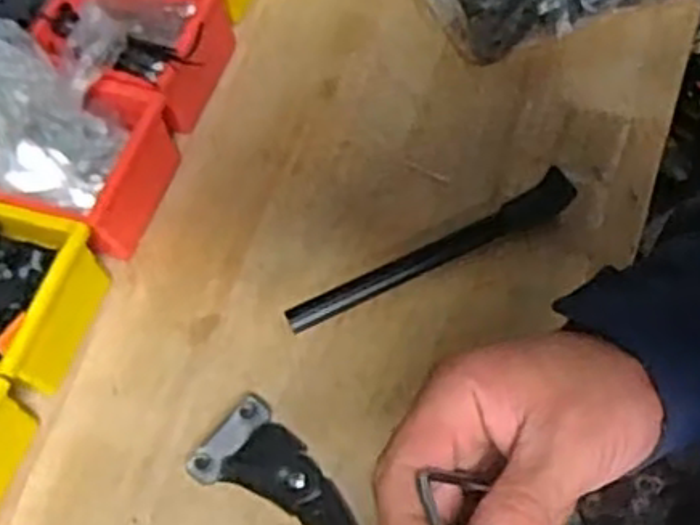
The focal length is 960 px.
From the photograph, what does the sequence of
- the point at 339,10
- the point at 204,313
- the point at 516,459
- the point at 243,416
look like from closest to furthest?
the point at 516,459
the point at 243,416
the point at 204,313
the point at 339,10

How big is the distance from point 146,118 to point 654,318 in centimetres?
41.9

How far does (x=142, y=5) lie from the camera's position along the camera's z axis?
0.755 m

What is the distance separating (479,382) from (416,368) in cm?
29.4

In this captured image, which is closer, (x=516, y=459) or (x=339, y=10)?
(x=516, y=459)

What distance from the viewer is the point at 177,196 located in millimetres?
712

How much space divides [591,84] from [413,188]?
0.160 meters

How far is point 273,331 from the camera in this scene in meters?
0.668

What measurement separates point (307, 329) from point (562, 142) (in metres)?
0.231

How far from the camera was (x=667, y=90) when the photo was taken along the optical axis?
2.312 feet

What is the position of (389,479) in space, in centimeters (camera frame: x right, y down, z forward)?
(1.4, 7.5, 33.4)

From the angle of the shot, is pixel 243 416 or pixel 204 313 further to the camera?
pixel 204 313

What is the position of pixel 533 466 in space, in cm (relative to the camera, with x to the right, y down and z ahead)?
(6.4, 7.2, 33.0)

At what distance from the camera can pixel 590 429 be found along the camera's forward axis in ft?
1.103

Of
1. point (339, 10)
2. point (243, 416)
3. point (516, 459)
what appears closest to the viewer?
point (516, 459)

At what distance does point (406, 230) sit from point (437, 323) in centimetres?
7.3

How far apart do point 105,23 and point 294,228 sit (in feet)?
0.580

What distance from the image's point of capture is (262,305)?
2.224 ft

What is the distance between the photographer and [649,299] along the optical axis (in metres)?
0.366

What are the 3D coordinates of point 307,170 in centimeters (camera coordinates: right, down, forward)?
(-2.8, -6.6, 72.2)

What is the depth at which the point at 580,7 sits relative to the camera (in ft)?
2.320

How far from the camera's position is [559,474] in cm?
33.0
